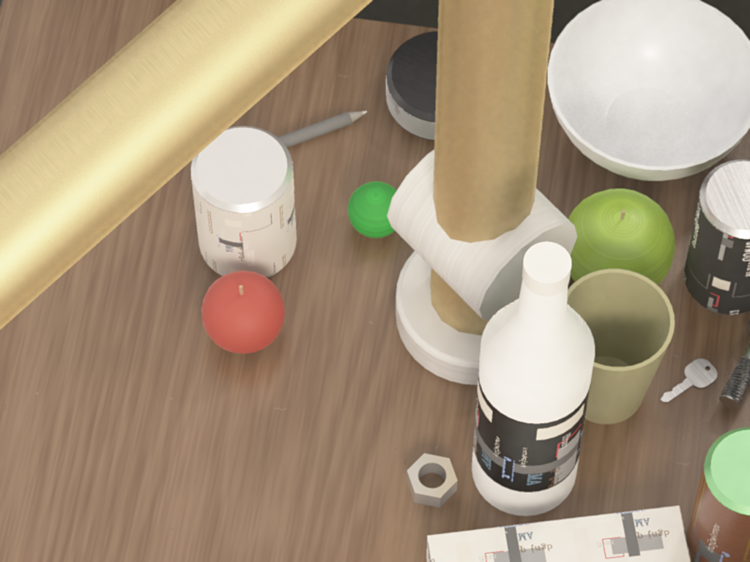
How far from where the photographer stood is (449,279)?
1.873 metres

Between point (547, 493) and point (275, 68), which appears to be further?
point (547, 493)

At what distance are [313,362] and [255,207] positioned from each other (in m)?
0.134

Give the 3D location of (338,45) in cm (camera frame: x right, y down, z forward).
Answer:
(-2.9, -18.7, 212.8)

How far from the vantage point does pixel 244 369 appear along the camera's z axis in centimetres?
198.6

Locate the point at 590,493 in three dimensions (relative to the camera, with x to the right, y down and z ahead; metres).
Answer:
(0.156, 0.154, 1.936)

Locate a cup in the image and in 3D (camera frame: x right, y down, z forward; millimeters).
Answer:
(622, 338), at (181, 42, 1963)

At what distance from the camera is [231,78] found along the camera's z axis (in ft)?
4.718

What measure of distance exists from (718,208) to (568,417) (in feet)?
0.696

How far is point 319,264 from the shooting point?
202.9 cm

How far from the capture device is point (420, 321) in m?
1.965

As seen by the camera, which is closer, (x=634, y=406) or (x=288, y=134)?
(x=634, y=406)

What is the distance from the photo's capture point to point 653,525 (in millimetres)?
1881

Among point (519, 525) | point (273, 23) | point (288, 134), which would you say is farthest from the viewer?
point (288, 134)

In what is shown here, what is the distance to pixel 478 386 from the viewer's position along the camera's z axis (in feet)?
5.984

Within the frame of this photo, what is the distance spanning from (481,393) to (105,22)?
51.6 cm

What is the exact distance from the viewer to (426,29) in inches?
84.05

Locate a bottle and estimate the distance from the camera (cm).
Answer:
[532,391], 176.1 cm

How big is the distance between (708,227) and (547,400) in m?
0.228
